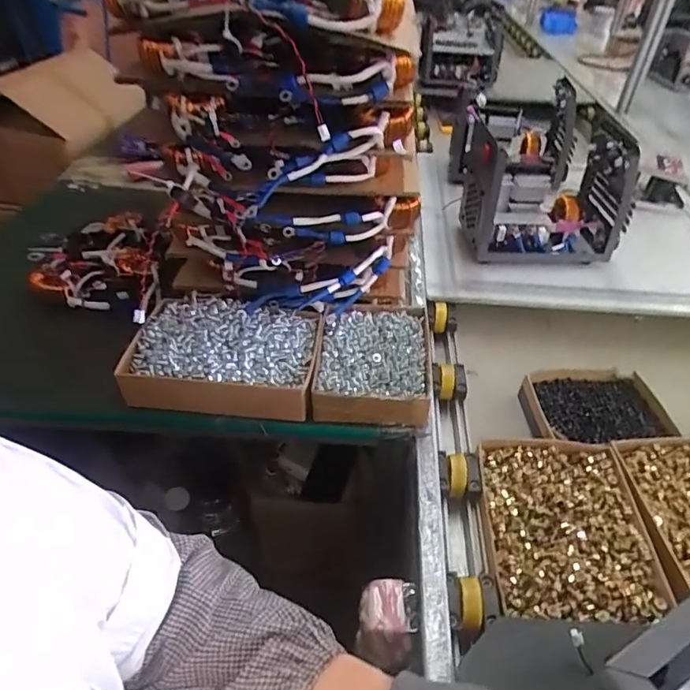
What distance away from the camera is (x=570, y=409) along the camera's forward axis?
25.93 inches

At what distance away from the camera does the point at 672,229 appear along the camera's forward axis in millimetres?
944

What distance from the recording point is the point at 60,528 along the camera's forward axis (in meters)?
0.275

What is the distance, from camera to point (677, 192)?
1029 millimetres

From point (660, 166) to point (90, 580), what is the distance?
1.252m

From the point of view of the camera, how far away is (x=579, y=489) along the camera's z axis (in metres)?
0.539

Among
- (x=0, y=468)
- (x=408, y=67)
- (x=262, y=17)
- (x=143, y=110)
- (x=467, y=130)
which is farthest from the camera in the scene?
(x=143, y=110)

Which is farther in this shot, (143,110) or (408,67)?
(143,110)

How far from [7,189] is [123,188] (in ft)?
1.142

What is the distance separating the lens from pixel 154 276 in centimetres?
73.5

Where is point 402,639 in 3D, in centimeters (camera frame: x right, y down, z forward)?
(4.9, 25.1, 41.8)

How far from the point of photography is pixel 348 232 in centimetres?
58.7

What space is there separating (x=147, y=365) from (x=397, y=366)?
0.286 metres

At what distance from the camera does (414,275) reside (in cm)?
79.4

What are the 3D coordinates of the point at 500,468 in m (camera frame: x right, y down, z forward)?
(0.178, 0.142, 0.563)

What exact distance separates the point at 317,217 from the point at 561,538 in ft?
1.419

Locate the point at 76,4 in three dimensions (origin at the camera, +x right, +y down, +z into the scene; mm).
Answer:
(-883, -1120, 1746)

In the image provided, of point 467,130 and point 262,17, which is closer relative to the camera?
point 262,17

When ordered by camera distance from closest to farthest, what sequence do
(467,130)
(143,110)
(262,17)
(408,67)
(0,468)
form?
(0,468), (262,17), (408,67), (467,130), (143,110)

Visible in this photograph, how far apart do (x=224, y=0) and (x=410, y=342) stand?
1.301ft

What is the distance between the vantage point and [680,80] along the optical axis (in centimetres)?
180.2

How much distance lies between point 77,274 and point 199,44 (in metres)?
0.356

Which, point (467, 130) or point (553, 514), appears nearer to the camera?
point (553, 514)
